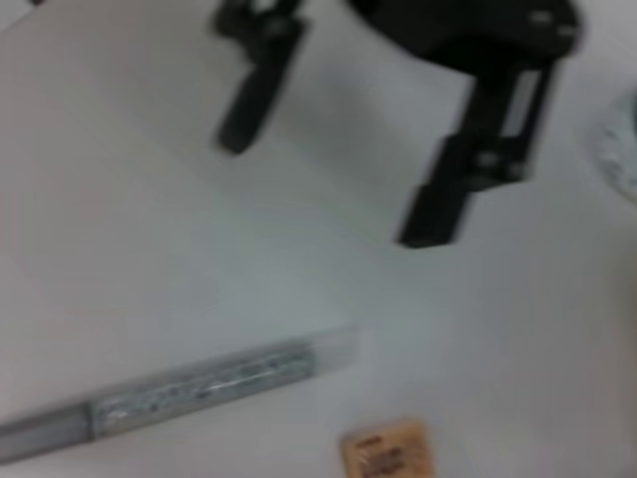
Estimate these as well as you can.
1. I'd like the distance from the camera to the point at (x=422, y=341). Use cm.
around 25.9 cm
2. The point at (x=104, y=124) — depth in cm?
around 23.8 cm
3. is the point at (x=44, y=239) closer than 31 cm to the camera
yes
